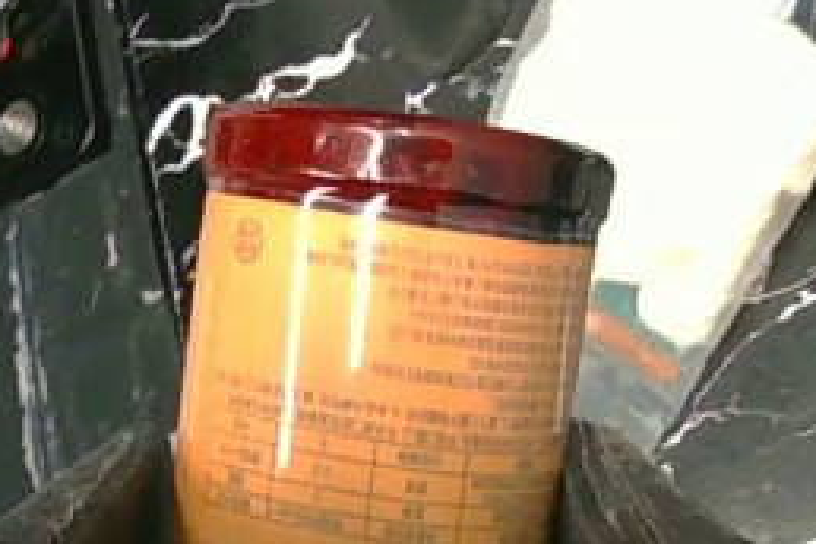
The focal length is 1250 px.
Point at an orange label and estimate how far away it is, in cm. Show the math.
Location: (381, 368)
Edges: (182, 436), (556, 483)
Apparent size = √((556 - 182)² + (483 - 436)²) = 377 px
Actual size ≈ 3.8 cm
Depth = focal length · actual size / apparent size = 1250 · 3.8 / 377 = 12.6 cm
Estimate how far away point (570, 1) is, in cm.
32.0
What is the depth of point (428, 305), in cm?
11.6
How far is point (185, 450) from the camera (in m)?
0.13
